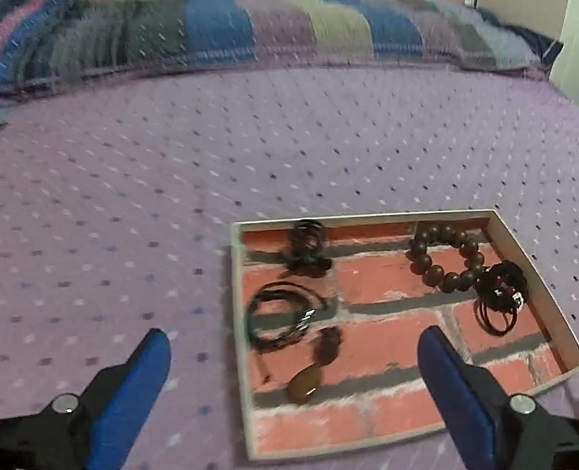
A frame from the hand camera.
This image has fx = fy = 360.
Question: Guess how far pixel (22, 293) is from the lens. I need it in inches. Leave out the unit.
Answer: 13.2

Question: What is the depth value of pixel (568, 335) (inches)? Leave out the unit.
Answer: 11.5

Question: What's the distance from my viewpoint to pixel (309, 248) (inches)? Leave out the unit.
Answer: 14.4

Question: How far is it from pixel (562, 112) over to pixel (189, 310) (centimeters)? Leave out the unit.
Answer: 115.3

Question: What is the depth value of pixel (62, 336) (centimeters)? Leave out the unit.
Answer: 30.5

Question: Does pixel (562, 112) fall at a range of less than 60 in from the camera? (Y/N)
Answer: Y.

